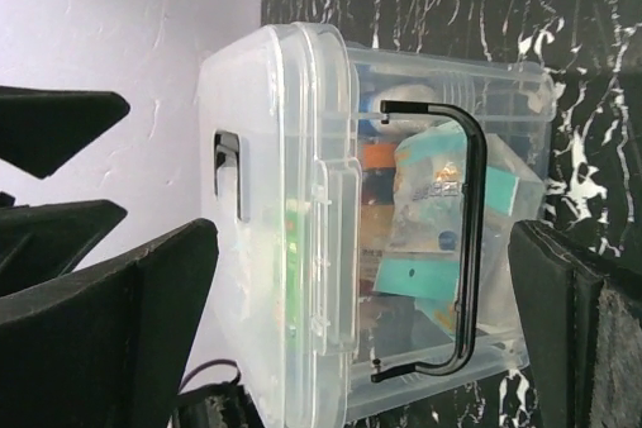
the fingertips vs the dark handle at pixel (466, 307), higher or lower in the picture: higher
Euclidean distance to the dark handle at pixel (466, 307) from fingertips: 0.070 m
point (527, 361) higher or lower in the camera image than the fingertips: lower
